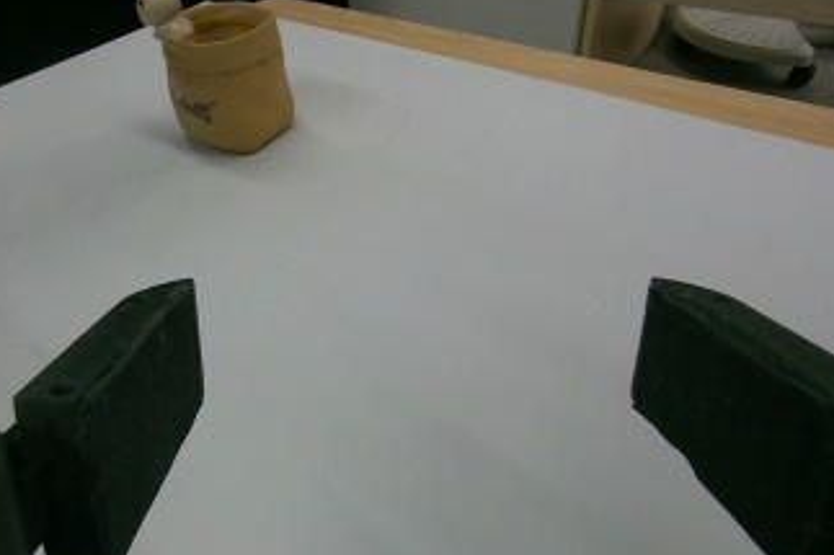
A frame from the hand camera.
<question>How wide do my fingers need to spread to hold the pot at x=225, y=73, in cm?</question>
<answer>7.4</answer>
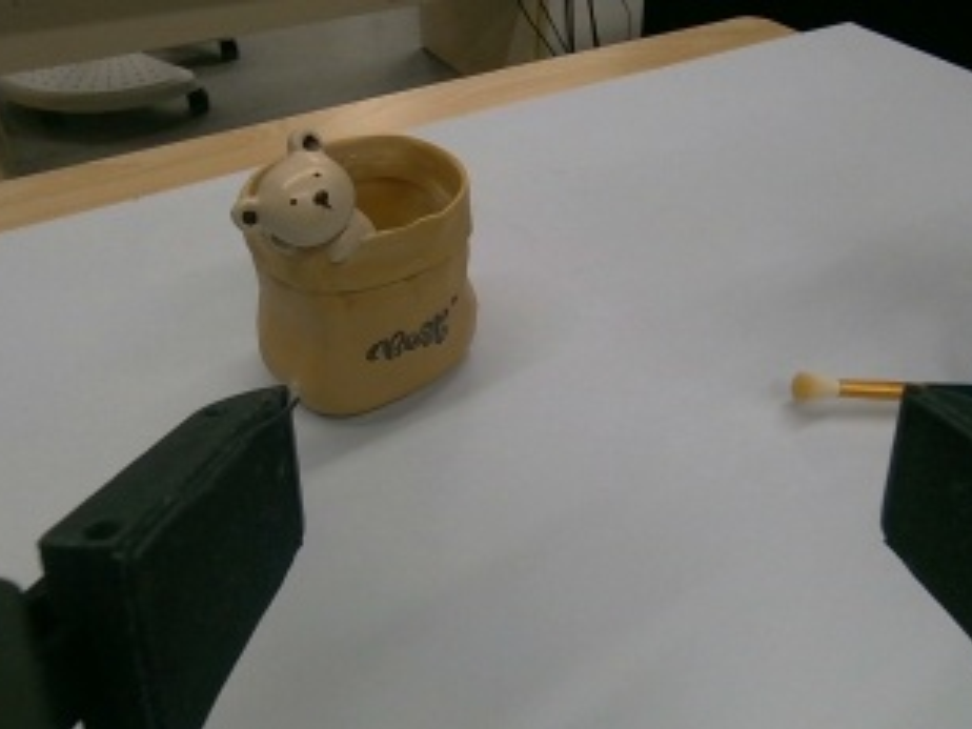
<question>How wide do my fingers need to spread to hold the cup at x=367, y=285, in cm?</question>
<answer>7.2</answer>
